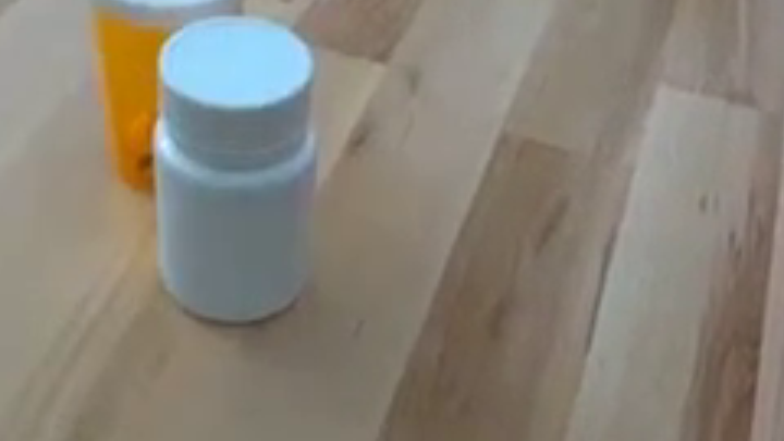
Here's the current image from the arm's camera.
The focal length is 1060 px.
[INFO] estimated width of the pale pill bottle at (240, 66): 3.7 cm
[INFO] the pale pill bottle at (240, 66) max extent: 7.7 cm
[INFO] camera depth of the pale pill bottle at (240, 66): 24.1 cm
